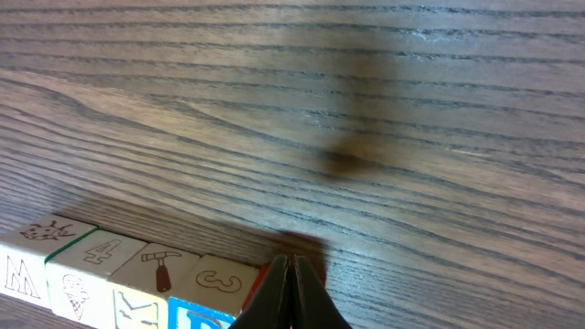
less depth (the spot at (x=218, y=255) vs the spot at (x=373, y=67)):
spot at (x=373, y=67)
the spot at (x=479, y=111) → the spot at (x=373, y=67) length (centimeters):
4
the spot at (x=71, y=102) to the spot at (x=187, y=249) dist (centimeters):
9
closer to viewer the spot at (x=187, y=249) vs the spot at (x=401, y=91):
spot at (x=401, y=91)
